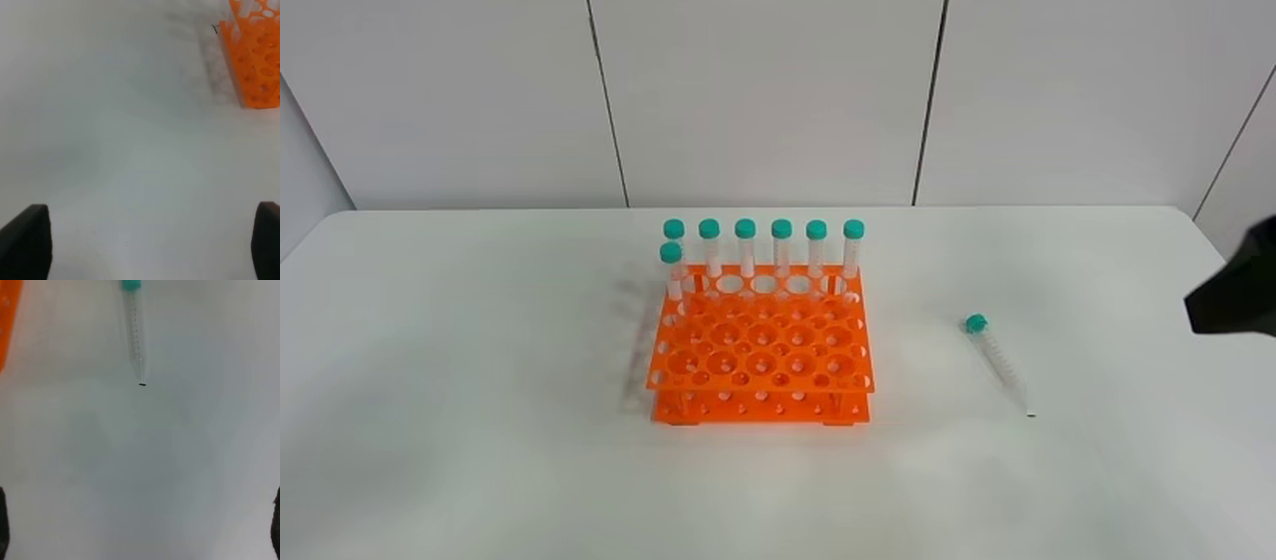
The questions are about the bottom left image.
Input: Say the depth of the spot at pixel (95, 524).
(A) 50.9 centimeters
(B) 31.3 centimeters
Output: (B)
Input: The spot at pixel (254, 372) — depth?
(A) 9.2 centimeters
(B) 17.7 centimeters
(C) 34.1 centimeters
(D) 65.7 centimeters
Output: (C)
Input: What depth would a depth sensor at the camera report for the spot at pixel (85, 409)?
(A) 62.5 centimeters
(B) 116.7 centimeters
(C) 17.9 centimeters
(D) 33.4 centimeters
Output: (D)
